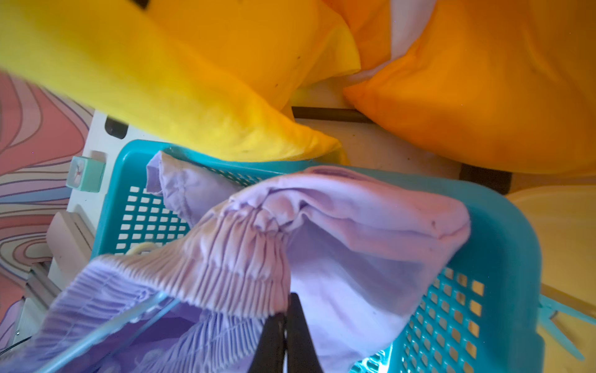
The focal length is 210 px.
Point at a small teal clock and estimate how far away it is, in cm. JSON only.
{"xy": [85, 172], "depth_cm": 40.7}
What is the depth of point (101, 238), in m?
0.236
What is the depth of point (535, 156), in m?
0.115
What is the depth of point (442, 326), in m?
0.142
